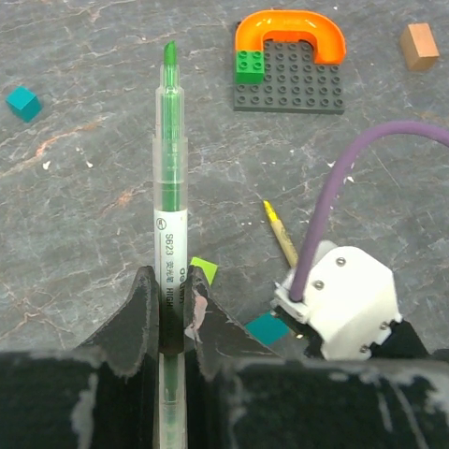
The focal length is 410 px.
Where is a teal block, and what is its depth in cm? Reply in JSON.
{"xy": [25, 105], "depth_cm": 44.3}
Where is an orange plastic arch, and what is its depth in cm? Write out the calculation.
Position in the image: (282, 25)
Endpoints: (239, 26), (344, 42)
Size in pixels = √((344 - 239)² + (42 - 26)²) = 106 px
Physical size ≈ 12.3 cm
Distance from the camera = focal length × physical size / size in pixels = 410 × 12.3 / 106 = 47.6 cm
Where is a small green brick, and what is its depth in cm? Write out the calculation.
Position in the image: (248, 70)
Endpoints: (249, 51), (249, 83)
Size in pixels = 83 - 51 = 32 px
Physical size ≈ 3.6 cm
Distance from the camera = focal length × physical size / size in pixels = 410 × 3.6 / 32 = 46.1 cm
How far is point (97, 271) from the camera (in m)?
0.404
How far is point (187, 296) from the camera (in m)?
0.114
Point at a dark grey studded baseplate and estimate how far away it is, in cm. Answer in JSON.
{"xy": [297, 88], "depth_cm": 46.7}
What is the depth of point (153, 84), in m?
0.481
